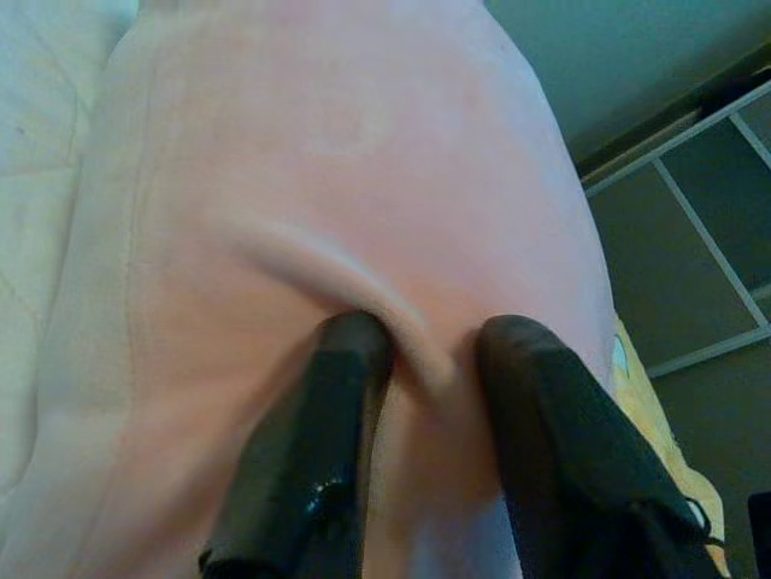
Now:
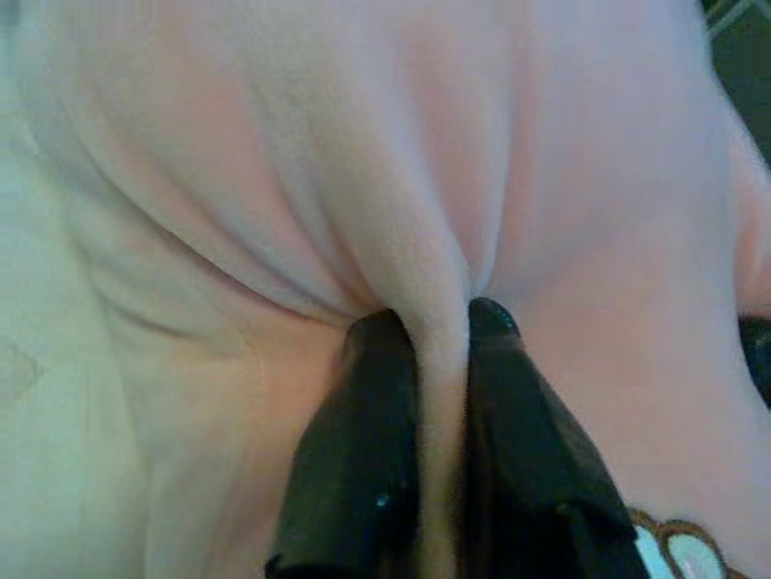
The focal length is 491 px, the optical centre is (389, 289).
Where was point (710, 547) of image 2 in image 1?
out of view
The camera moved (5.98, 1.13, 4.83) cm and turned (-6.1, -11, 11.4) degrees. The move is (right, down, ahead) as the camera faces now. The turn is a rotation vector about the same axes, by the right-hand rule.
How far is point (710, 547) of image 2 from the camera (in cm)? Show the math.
Match in image 1: out of view, so can't triangulate
Depth ~ 8.9 cm
